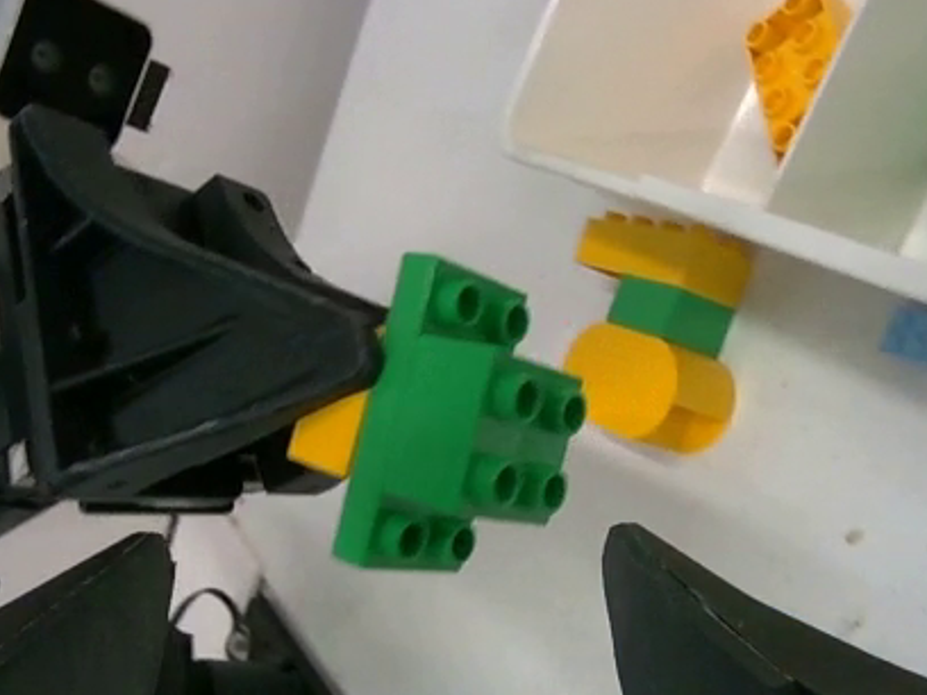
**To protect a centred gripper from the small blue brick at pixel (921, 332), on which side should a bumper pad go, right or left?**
right

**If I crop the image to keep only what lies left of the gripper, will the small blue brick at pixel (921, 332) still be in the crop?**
no

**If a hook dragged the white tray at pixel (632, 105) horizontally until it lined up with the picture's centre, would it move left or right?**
left

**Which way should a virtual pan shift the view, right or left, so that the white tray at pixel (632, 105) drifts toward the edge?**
left

